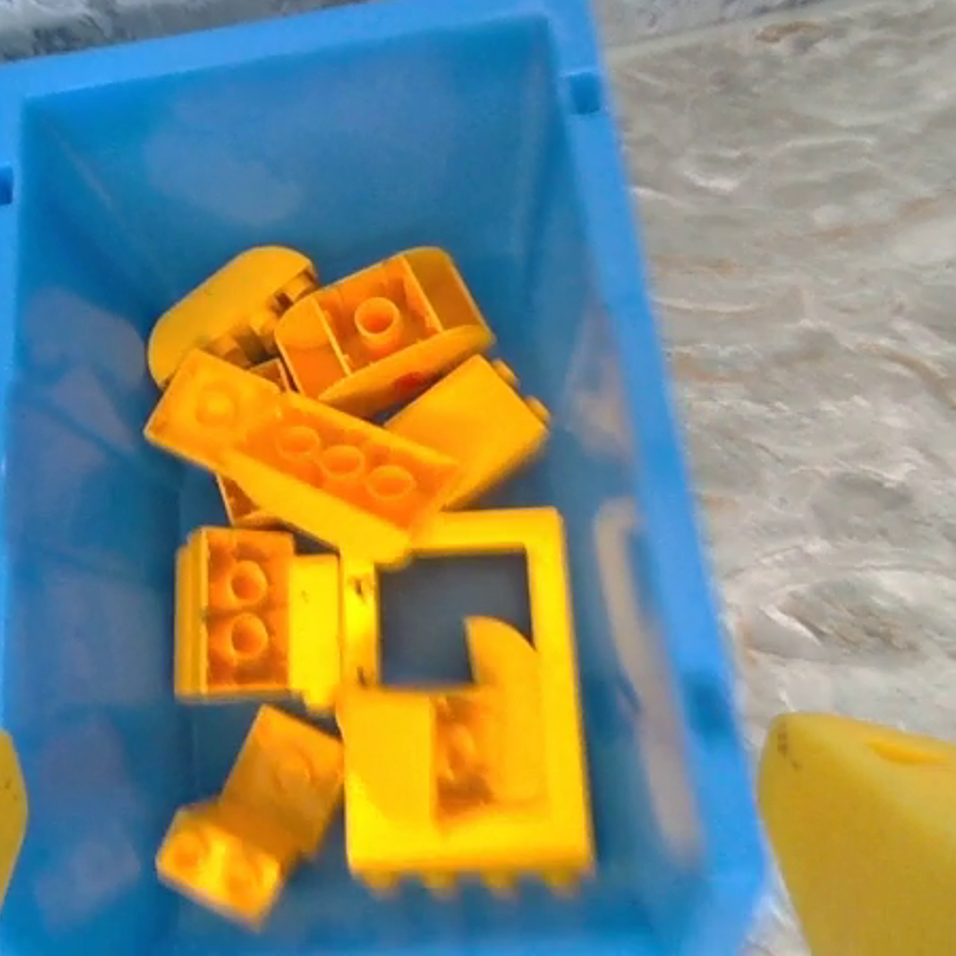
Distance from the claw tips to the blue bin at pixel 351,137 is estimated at 7 in.
